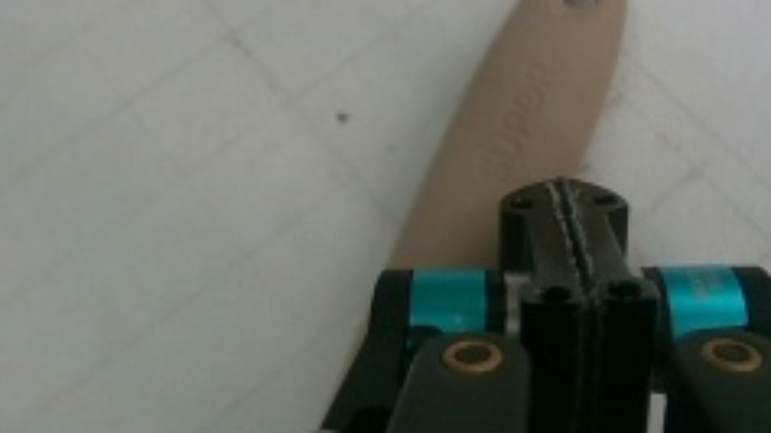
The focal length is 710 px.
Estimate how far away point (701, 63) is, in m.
0.14
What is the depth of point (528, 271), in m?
0.08
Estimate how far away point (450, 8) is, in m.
0.14
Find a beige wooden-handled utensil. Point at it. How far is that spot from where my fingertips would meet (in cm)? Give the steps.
Where the fingertips would meet: pixel (539, 258), depth ≈ 11.2 cm
Beige wooden-handled utensil: pixel (515, 141), depth ≈ 9.9 cm
Ahead = object depth - fingertip depth = 9.9 - 11.2 = -1.3 cm
Right of the fingertips ≈ -0.4 cm
Down from the fingertips ≈ -1.7 cm
Distance = √(ahead² + right² + down²) = √((-1.3)² + (-0.4)² + (-1.7)²) = 2.2 cm
